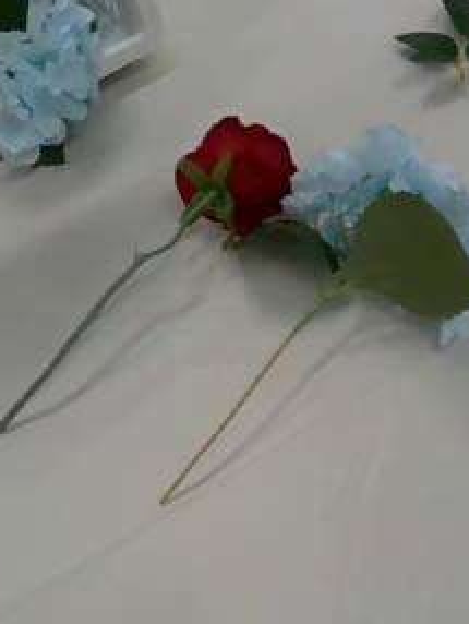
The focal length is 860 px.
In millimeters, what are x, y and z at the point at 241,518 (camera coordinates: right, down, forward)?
(3, 126, 529)

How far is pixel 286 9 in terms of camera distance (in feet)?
2.88

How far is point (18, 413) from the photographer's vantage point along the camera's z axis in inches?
24.42

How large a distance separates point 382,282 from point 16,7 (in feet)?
1.37

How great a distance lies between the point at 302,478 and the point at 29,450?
0.639 ft

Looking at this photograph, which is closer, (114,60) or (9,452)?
(9,452)

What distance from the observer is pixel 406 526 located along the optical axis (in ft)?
1.66

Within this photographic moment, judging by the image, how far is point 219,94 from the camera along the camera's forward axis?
0.82m

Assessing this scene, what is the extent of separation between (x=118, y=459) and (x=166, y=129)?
1.152 feet

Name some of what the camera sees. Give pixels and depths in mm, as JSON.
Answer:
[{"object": "blue flower", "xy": [365, 197], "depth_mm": 591}]

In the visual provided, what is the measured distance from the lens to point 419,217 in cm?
51.9

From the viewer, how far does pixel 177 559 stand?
0.52 meters

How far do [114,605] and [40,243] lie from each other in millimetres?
342

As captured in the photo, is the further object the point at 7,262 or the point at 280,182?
the point at 7,262

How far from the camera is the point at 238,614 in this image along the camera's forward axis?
1.611 ft

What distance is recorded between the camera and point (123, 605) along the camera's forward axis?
1.668 ft

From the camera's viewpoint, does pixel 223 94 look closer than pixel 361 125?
No

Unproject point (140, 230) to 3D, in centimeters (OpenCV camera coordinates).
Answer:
(-7.9, -6.9, 71.8)
